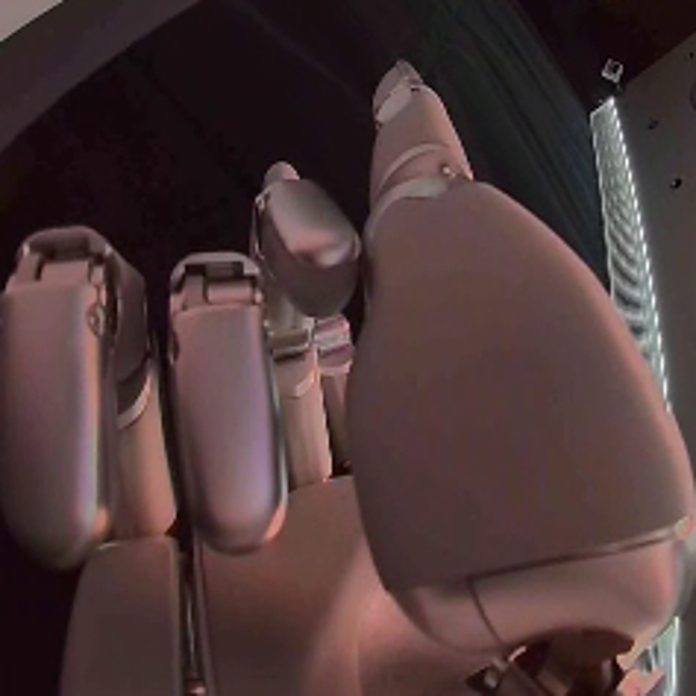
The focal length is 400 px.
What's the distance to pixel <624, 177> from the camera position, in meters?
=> roughly 1.992 m
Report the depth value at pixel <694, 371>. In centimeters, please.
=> roughly 129.7 cm
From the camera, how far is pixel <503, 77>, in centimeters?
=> roughly 159.9 cm
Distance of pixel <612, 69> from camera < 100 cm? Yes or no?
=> no
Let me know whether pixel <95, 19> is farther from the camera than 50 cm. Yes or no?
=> no
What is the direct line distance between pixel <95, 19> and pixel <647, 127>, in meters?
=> roughly 2.912 m
